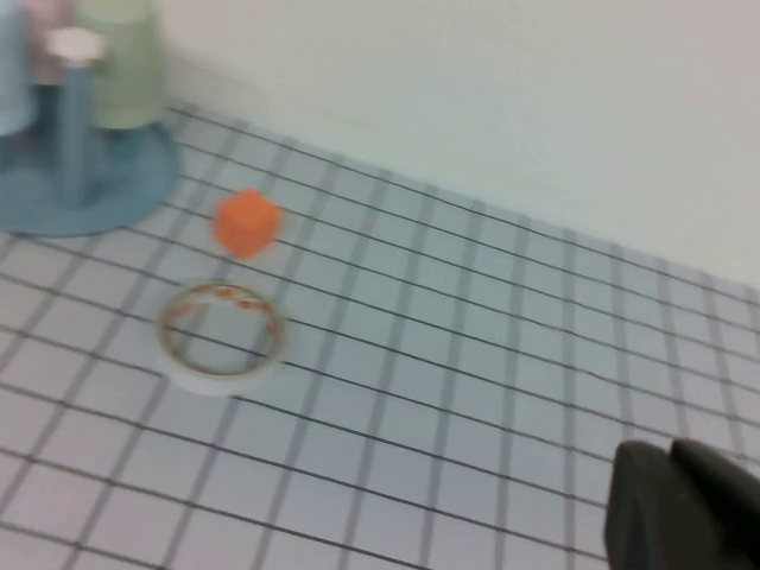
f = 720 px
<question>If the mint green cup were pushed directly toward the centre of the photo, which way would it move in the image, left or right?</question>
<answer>right</answer>
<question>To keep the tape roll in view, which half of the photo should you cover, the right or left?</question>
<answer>right</answer>
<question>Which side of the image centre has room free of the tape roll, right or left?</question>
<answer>right</answer>
